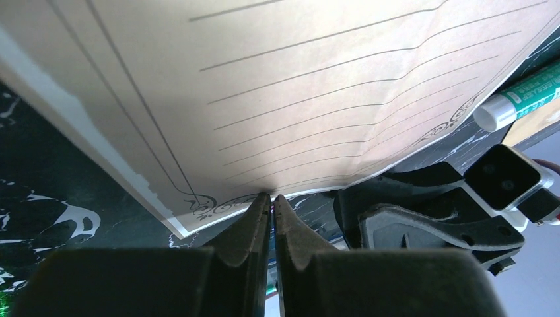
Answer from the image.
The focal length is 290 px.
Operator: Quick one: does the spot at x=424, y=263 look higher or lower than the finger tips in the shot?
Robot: Lower.
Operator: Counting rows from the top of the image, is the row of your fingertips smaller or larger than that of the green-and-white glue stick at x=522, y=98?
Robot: Larger.
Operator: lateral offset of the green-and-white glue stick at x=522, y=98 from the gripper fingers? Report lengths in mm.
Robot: 144 mm right.
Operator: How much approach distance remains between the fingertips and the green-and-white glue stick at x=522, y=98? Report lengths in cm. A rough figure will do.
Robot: 5 cm.
